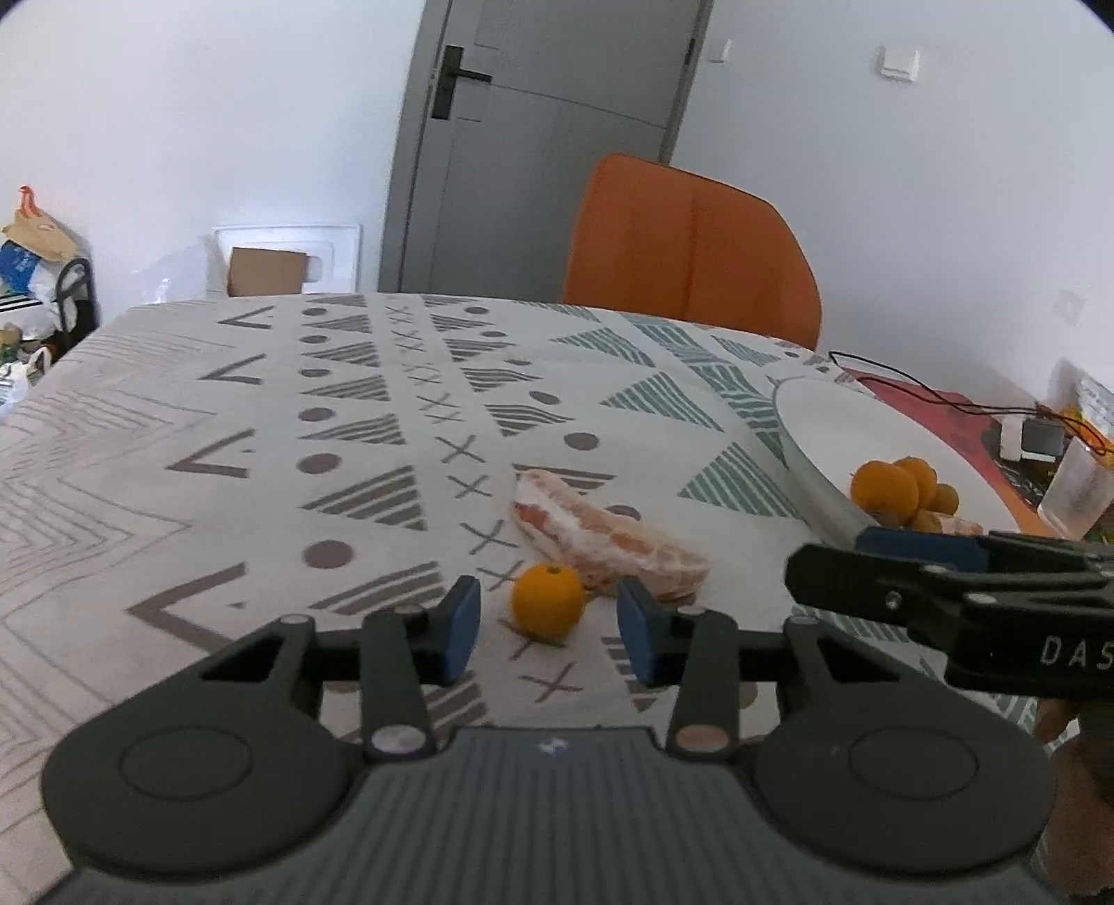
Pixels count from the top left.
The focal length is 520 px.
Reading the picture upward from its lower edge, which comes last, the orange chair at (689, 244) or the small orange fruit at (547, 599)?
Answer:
the orange chair
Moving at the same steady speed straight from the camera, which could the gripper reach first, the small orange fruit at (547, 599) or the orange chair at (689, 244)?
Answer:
the small orange fruit
